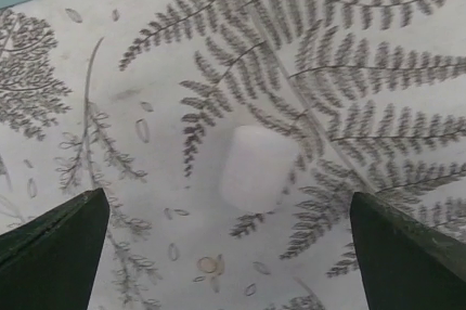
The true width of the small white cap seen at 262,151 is 2 cm.
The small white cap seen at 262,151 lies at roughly 15 cm from the camera.
